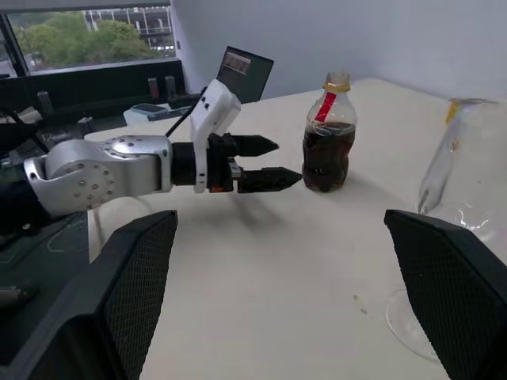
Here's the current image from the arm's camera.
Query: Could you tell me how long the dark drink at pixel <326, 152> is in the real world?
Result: About 88 millimeters.
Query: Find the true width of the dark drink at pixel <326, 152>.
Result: About 57 millimeters.
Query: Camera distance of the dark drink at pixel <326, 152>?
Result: About 377 millimeters.
